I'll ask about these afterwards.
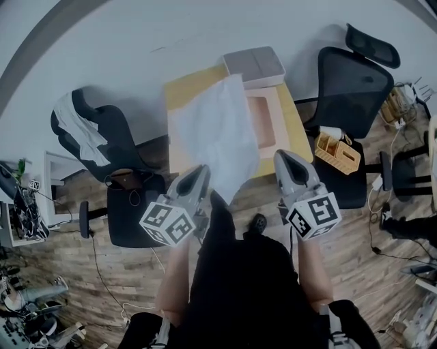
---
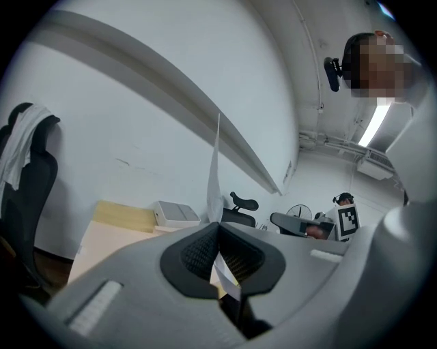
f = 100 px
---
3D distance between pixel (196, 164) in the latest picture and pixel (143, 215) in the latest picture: 499 millimetres.
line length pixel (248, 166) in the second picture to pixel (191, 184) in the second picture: 775 millimetres.
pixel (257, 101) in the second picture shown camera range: 757 millimetres.
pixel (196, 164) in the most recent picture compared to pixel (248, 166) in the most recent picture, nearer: Pixel (196, 164) in the most recent picture.
